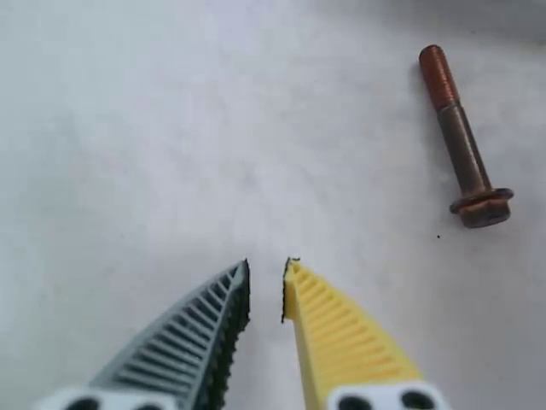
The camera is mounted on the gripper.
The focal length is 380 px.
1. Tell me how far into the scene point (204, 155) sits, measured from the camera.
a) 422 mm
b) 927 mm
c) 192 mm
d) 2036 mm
c
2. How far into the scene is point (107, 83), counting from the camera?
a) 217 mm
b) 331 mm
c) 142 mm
a
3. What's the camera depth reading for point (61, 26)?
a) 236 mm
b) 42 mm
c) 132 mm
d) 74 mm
a
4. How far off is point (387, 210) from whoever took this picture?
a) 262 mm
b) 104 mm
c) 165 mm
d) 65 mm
c
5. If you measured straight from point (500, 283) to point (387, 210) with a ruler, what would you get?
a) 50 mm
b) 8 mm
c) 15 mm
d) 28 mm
a
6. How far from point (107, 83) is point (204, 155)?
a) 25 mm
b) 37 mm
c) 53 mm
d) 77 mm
d
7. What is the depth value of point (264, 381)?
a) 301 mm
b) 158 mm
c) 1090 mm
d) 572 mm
b
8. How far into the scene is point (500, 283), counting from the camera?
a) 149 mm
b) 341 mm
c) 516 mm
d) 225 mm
a
